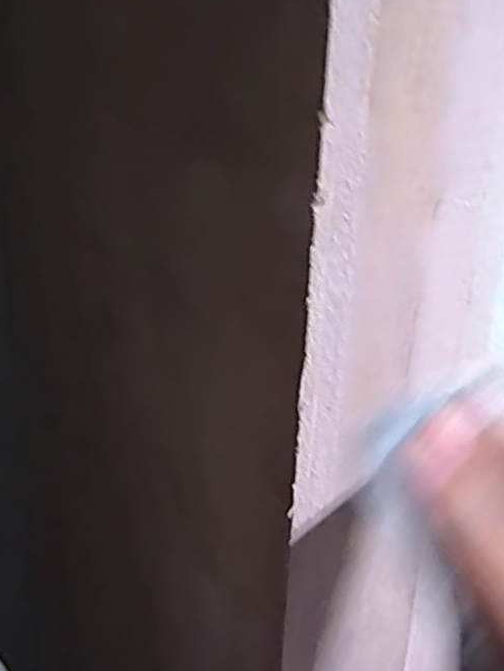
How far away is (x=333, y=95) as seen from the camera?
232mm

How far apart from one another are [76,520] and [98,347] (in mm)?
239

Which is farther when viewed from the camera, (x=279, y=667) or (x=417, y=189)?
(x=279, y=667)

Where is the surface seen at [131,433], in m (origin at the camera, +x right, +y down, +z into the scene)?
(-0.165, 0.134, 0.944)

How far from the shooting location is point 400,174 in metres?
0.250

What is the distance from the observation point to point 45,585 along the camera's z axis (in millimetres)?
887

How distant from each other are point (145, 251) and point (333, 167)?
704mm

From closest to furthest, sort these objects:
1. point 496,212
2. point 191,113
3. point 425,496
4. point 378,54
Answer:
point 425,496, point 378,54, point 496,212, point 191,113

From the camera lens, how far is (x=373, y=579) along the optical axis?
295 millimetres

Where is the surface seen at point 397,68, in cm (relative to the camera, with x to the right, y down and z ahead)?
(4.6, -8.5, 24.0)

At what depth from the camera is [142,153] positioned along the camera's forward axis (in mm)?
879

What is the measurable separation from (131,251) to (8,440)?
11.94 inches

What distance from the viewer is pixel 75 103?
843 mm

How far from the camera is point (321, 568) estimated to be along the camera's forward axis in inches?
11.04

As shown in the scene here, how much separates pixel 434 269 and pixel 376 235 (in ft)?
0.103

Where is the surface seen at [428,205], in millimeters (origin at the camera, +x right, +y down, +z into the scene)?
(62, -45, 259)

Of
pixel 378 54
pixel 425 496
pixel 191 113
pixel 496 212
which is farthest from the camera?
pixel 191 113

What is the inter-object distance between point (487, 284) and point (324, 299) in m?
0.072

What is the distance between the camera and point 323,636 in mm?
292

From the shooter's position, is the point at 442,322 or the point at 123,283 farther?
the point at 123,283

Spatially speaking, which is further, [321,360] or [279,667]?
[279,667]

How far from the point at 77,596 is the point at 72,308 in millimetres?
384

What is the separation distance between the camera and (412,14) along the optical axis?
0.780ft
